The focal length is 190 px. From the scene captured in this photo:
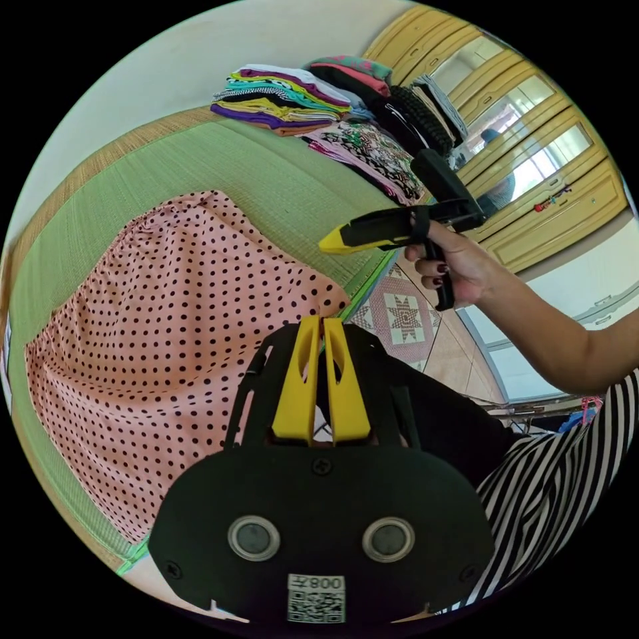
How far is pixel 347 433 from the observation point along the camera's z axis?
2.44 inches

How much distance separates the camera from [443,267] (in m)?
0.17

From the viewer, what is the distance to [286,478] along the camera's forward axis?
43 millimetres
